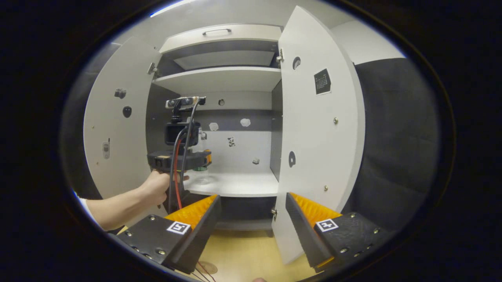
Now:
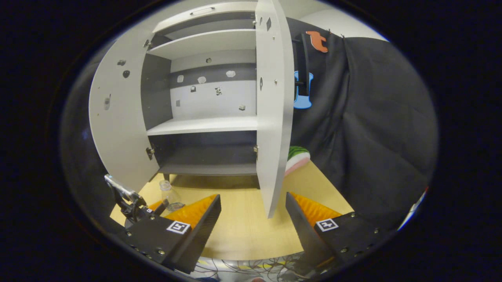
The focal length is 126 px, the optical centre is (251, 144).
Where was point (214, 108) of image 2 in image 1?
[227, 160]
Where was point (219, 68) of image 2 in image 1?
[233, 114]
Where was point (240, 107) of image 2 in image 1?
[254, 161]
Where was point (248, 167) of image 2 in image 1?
[262, 222]
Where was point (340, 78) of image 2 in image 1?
hidden
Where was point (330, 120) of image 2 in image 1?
hidden
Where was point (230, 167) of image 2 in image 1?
[243, 223]
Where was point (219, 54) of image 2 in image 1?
[233, 97]
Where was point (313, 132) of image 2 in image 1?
hidden
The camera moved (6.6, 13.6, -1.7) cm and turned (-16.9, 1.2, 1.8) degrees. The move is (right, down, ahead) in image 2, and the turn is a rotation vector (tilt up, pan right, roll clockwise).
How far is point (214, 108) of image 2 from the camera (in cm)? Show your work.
In image 1: (227, 160)
Lens distortion: too large to triangulate
Depth ≈ 65.2 cm
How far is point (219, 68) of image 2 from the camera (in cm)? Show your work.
In image 1: (233, 114)
Lens distortion: too large to triangulate
Depth ≈ 55.3 cm
